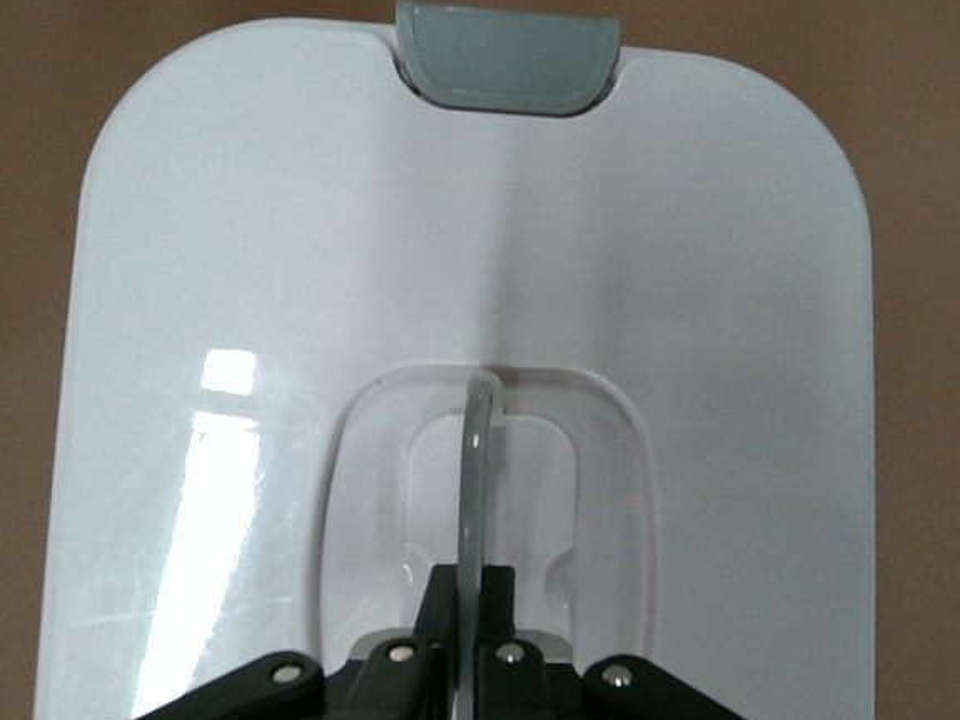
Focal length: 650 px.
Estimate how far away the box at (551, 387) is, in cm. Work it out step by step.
Physical size ≈ 23.1 cm
Edge pixels: (62, 387), (874, 387)
Size in pixels = 874 − 62 = 812 px
Distance = focal length × physical size ÷ size in pixels = 650 × 23.1 ÷ 812 = 18.5 cm
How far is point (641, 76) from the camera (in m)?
0.200
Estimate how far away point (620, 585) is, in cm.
19.7
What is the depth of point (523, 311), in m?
0.200
